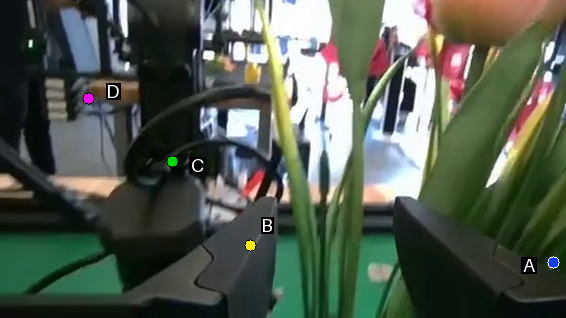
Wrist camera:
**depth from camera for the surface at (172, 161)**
The picture puts the surface at (172, 161) at a depth of 263 millimetres.

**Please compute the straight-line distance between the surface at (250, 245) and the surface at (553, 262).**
Measured in 3D, the distance from the surface at (250, 245) to the surface at (553, 262) is 90 millimetres.

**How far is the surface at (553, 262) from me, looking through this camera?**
By my estimate, the surface at (553, 262) is 105 millimetres from the camera.

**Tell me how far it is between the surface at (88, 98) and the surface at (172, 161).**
As the crow flies, the surface at (88, 98) to the surface at (172, 161) is 1559 millimetres.

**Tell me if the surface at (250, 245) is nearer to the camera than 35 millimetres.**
No.

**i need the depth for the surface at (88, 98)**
Looking through the camera, the surface at (88, 98) is about 1619 millimetres away.

